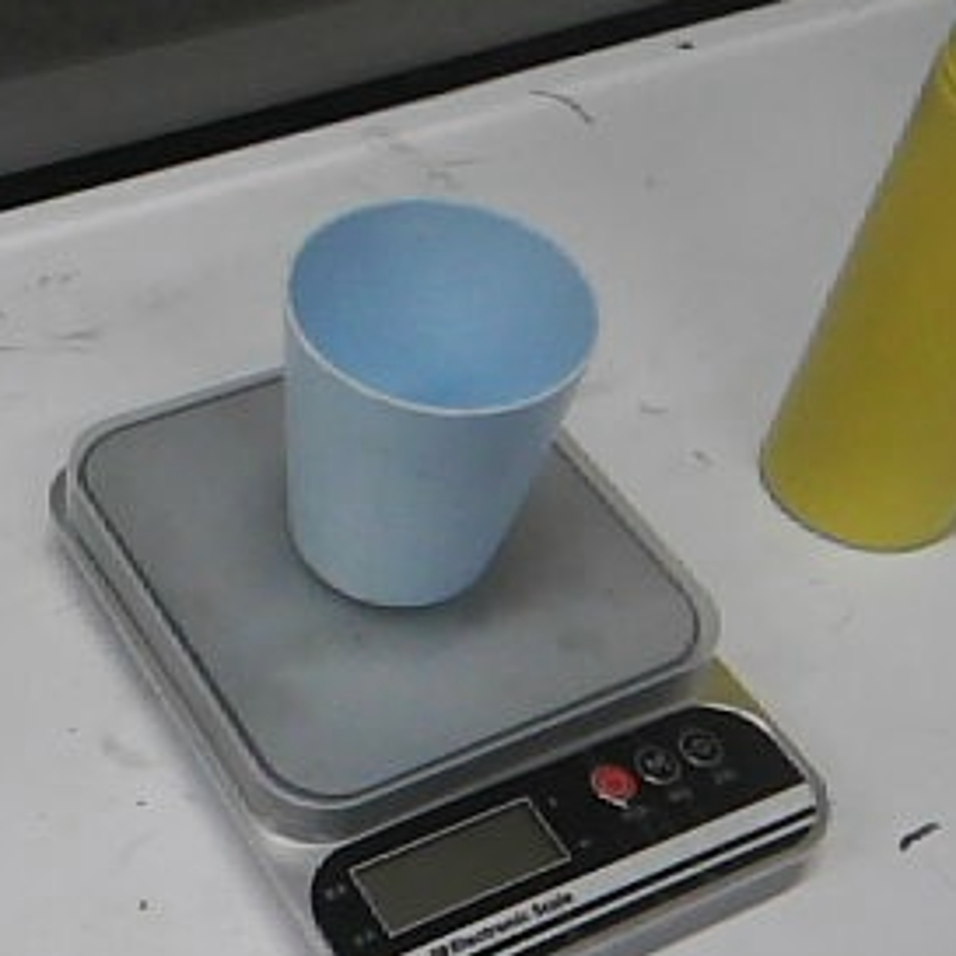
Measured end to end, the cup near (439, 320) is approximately 9.9 cm.
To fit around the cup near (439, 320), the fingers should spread 6.7 cm.
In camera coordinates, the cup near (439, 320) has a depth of 44.4 cm.
